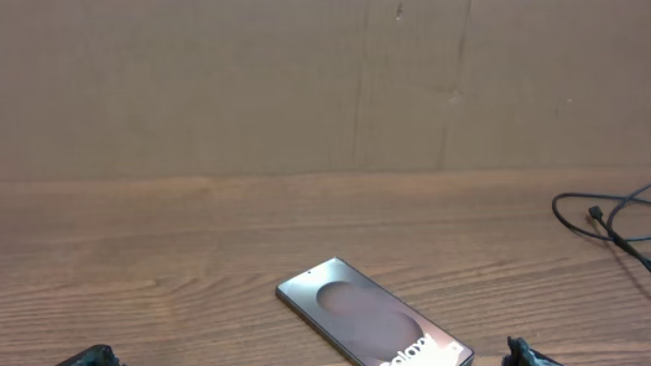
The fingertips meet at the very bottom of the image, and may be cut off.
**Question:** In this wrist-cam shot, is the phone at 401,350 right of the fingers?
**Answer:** yes

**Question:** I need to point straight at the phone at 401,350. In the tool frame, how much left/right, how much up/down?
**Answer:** 2.7 in to the right and 6.1 in down

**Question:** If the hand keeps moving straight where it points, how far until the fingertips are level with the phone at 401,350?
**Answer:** around 6.5 in

